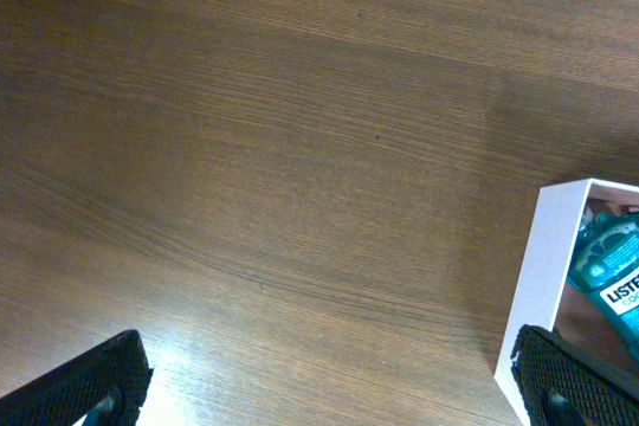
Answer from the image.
[request] What distance separates the blue mouthwash bottle from the camera? Answer in centimeters. A rough figure will do. Digits only.
[reply] 32
[request] Which way should I jog the tool to line it up with the blue mouthwash bottle, left or right?
[reply] right
